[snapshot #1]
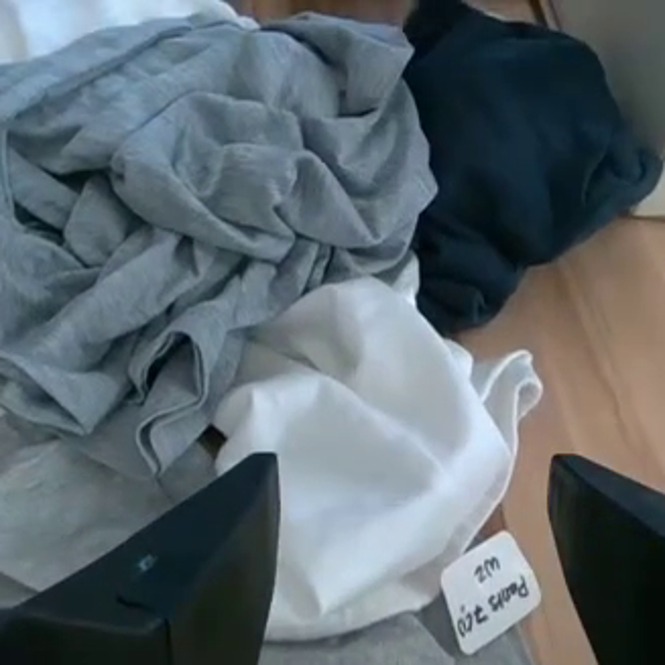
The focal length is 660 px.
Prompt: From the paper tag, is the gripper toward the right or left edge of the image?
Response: left

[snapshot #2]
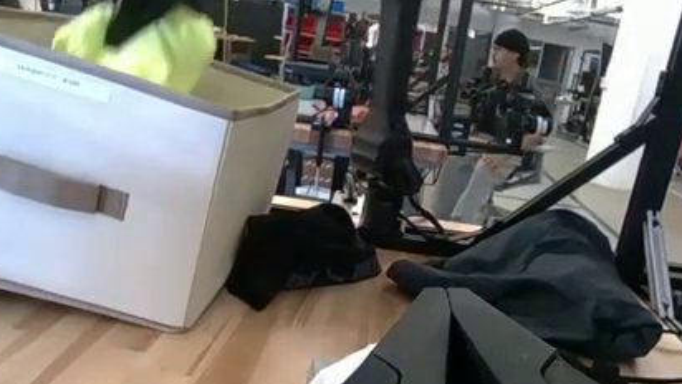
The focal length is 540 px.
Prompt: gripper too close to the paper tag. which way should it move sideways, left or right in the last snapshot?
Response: right

